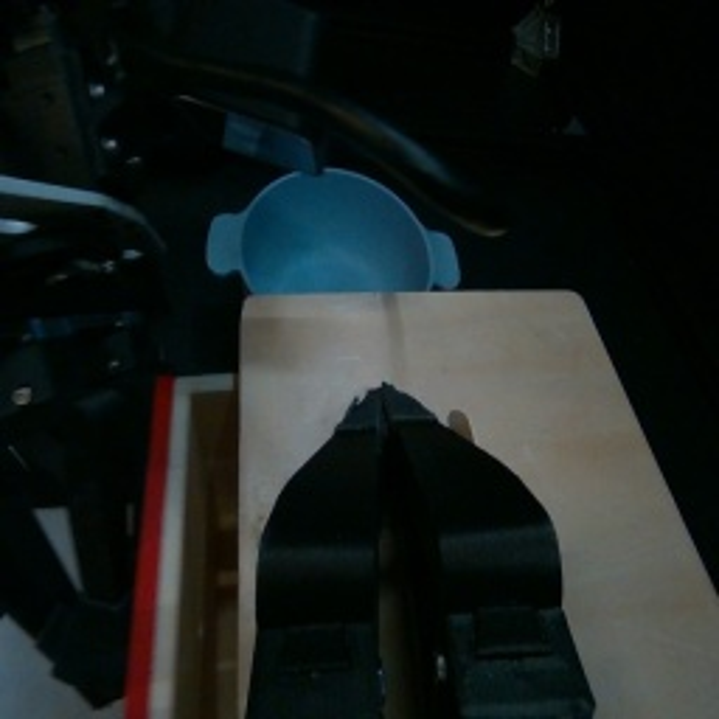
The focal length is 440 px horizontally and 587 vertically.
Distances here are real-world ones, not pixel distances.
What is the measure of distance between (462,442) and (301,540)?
0.145 ft

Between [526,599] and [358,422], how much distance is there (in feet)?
0.18

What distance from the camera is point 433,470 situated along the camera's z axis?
9.3 cm

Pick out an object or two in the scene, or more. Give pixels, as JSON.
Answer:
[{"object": "blue bowl", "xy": [332, 237]}]

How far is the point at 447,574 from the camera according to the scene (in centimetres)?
7.3

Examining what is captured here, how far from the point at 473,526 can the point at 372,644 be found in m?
0.02

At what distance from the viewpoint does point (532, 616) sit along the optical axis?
7.2 cm

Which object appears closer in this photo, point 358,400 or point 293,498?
point 293,498

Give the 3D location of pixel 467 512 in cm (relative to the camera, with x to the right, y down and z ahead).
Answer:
(1.9, 1.9, 7.9)

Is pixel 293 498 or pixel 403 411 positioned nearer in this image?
pixel 293 498

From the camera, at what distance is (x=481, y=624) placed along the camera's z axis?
7.2cm

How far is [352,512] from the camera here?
0.08 m

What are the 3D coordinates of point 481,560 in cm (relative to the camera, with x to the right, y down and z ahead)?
(2.0, 2.3, 7.2)

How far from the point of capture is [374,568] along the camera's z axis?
7.3 centimetres

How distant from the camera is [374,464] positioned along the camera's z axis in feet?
0.32

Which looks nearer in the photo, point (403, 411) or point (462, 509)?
point (462, 509)

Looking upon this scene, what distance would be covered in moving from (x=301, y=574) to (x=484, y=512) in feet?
0.11

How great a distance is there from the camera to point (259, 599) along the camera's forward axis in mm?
72
